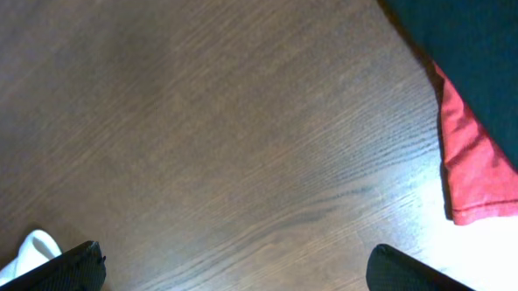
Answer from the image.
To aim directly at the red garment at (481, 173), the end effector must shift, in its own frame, down.
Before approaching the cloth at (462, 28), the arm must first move 16 cm to the right and 7 cm up.
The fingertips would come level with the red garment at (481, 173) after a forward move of 13 cm.
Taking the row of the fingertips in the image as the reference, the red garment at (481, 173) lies above it.
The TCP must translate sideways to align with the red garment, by 20 cm to the right.
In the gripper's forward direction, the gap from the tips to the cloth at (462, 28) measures 15 cm.
